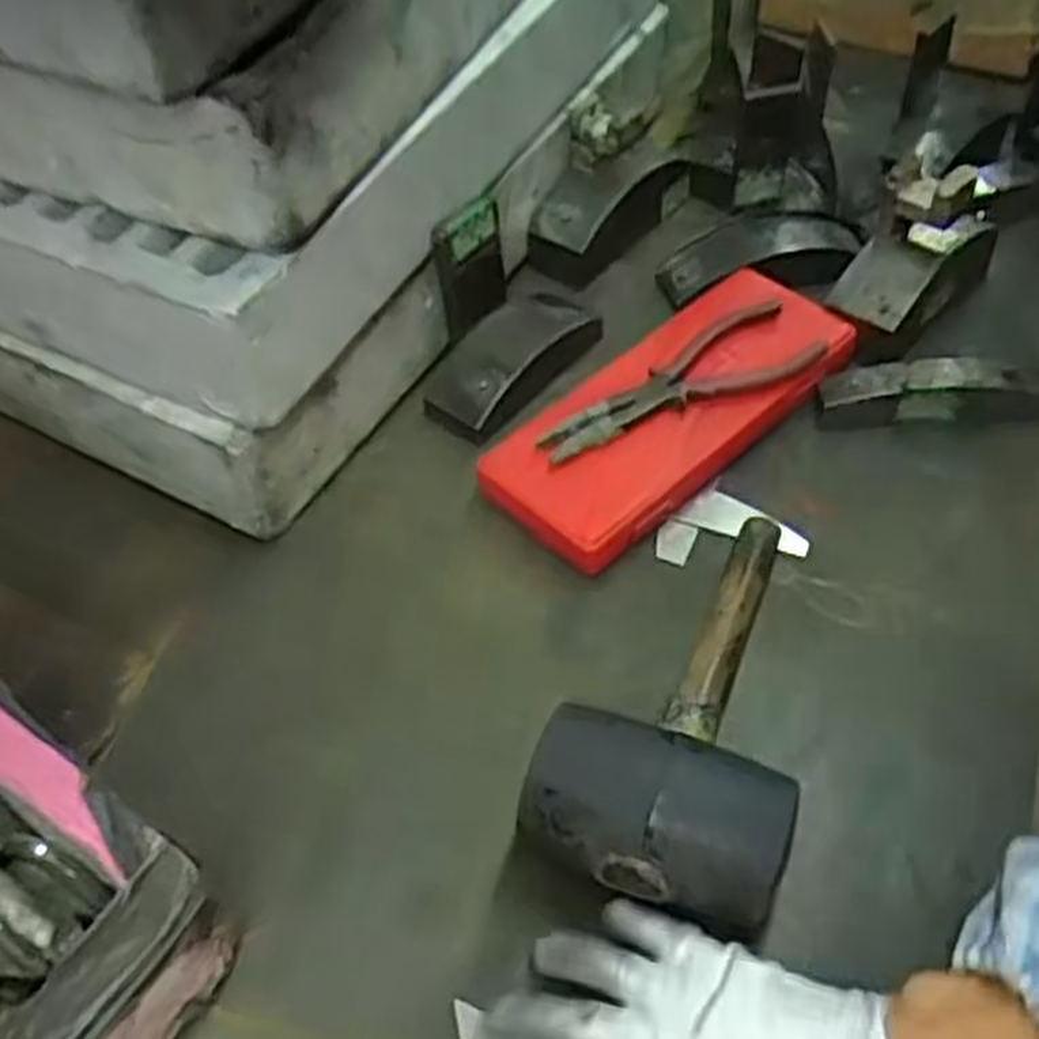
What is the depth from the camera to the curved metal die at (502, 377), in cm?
71.3
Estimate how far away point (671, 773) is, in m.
0.503
